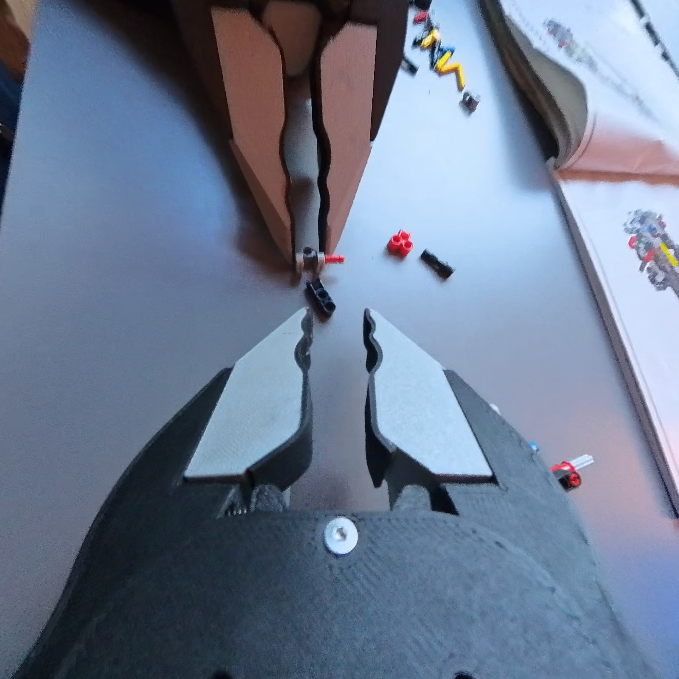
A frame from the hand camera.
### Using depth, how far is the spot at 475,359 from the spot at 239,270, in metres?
Straight line: 0.153 metres.

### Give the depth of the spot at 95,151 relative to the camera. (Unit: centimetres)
Roughly 16.6 centimetres.

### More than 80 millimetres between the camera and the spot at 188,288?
yes

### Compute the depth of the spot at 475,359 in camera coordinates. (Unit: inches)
It's roughly 7.0 inches from the lens.

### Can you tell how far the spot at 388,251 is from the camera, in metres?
I'd estimate 0.187 metres.

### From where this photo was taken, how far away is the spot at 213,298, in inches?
I'd say 6.2 inches.

